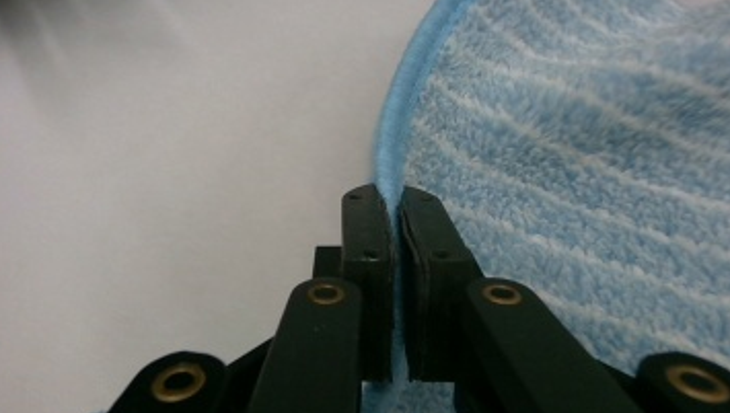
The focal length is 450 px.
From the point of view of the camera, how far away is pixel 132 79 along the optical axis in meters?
0.200

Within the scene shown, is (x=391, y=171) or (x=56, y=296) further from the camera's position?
(x=56, y=296)

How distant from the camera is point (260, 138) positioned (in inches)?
6.90

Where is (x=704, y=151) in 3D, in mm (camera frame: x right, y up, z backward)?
(96, 16, -129)

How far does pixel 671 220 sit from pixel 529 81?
2.29 inches

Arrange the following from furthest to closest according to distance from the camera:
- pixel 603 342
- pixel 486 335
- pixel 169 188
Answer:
1. pixel 169 188
2. pixel 603 342
3. pixel 486 335

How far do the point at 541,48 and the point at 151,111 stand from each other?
0.160 meters

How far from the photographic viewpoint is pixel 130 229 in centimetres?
16.4

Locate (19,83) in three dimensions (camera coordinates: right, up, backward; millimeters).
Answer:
(-169, 60, -209)

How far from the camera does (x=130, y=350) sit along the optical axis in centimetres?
14.4

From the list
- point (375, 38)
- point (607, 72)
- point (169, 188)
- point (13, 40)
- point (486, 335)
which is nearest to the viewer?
point (486, 335)

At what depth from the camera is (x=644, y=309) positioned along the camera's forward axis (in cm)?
10.4

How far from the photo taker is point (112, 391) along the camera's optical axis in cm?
13.9

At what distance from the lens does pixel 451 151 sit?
139 mm

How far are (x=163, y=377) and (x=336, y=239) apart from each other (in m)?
0.096

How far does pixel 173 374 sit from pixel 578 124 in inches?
5.00

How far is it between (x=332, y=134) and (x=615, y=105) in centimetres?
9.5

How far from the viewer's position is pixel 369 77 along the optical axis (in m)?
0.182

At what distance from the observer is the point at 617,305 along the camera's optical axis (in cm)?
10.6

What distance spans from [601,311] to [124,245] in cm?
15.4

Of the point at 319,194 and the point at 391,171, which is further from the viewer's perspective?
the point at 319,194

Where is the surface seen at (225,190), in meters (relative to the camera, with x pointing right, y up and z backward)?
(-0.053, 0.006, -0.166)

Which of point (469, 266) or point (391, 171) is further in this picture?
point (391, 171)
